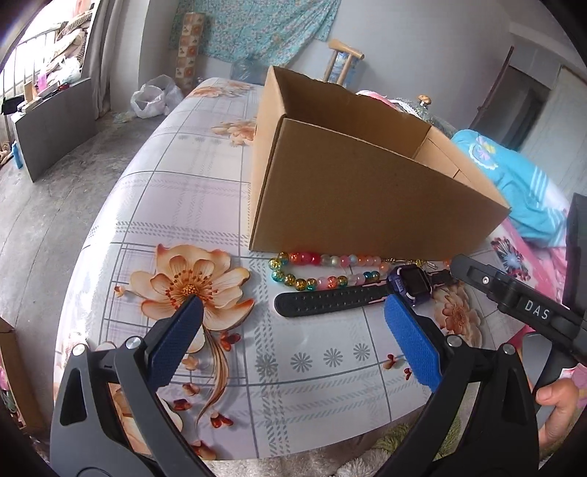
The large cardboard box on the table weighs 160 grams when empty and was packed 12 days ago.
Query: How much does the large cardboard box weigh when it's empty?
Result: It weighs 160 grams when empty.
Query: What's the straight distance from the cardboard box at pixel (360, 198) over to the watch at pixel (413, 284)?
Result: 11.0 cm.
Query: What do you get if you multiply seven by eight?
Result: Fifty-six
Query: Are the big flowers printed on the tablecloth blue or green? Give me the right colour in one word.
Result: Orange
Query: I'm wondering how far the tablecloth at pixel (206, 191) is from point (293, 144).
Result: 13.2 cm.
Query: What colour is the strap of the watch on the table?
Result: The watch strap is black.
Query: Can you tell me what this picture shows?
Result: A black gripper reaches over a table with a flowery cloth, where a watch and a string of beads lie in front of an open cardboard box.
